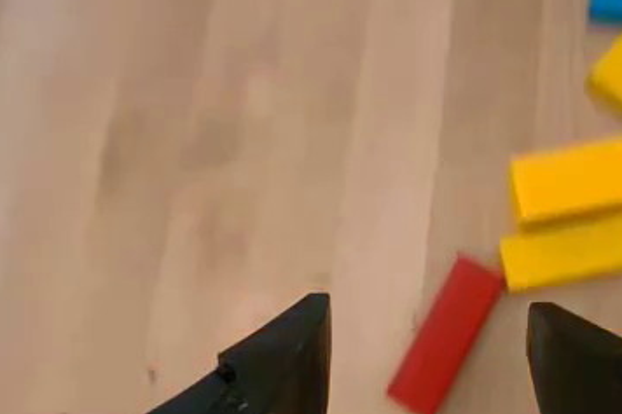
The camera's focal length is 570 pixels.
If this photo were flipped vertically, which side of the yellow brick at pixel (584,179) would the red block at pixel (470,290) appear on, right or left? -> left
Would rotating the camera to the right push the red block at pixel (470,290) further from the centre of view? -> no
